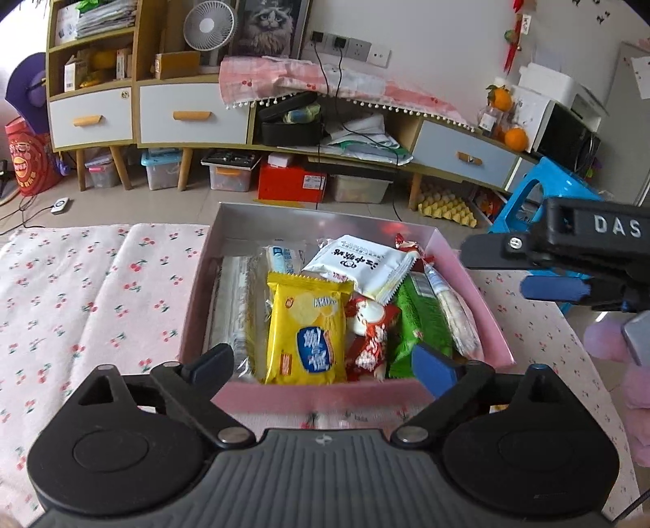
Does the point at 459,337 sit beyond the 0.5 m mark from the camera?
No
